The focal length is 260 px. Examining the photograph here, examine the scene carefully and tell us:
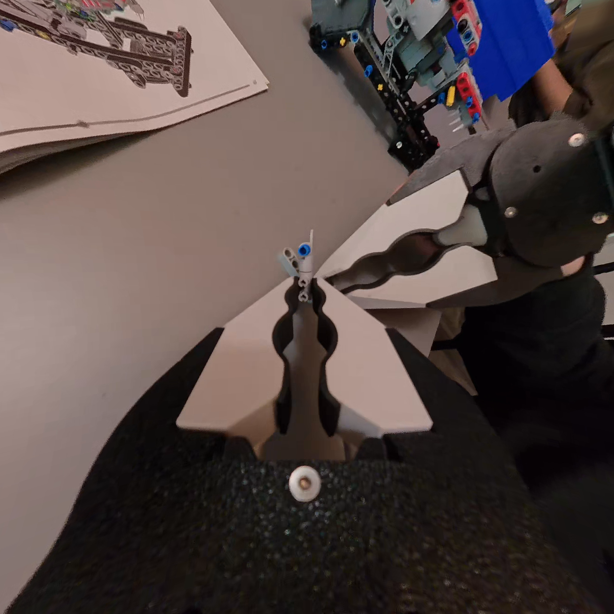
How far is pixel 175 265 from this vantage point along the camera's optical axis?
5.02 inches

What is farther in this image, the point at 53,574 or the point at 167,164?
the point at 167,164

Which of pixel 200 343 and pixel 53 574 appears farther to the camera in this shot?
pixel 200 343

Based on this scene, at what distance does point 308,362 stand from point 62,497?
0.381 feet

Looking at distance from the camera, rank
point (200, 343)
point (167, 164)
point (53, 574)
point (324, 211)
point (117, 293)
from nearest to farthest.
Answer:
point (53, 574), point (200, 343), point (117, 293), point (167, 164), point (324, 211)

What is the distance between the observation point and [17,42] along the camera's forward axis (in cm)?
10.4

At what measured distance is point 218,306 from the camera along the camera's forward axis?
13.6 centimetres

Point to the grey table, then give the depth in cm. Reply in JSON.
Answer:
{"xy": [166, 232], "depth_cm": 12.8}

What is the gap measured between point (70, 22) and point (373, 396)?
0.209 metres

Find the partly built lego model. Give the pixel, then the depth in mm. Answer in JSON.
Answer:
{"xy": [415, 66], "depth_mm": 230}

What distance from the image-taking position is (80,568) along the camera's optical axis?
42 mm

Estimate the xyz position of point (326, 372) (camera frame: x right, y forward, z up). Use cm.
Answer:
(0.6, 7.9, -2.0)

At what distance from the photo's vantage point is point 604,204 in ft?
0.423

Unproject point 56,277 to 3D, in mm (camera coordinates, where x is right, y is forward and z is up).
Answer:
(-99, 102, 12)

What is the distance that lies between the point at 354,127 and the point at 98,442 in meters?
0.285

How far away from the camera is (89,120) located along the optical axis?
0.369ft

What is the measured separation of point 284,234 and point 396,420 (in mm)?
134

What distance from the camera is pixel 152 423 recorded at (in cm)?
6.4

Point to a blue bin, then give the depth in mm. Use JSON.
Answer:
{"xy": [511, 43], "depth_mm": 396}

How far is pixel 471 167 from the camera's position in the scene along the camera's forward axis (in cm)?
13.8
